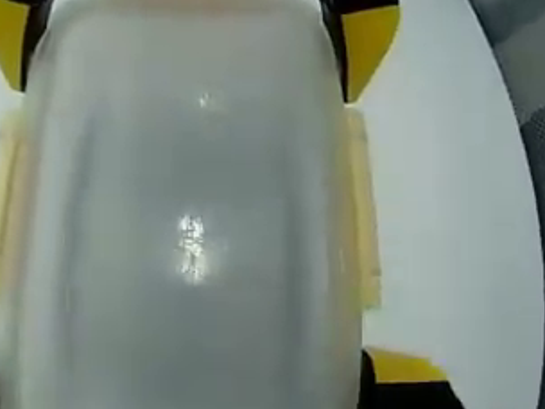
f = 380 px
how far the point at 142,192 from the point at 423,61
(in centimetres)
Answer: Roughly 19.6 centimetres
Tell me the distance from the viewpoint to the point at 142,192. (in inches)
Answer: Roughly 4.3 inches
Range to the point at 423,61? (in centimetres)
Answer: Roughly 21.9 centimetres
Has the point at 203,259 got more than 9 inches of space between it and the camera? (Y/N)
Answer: N
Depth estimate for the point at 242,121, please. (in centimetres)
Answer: Roughly 12.1 centimetres
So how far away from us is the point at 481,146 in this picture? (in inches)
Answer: Roughly 8.2 inches
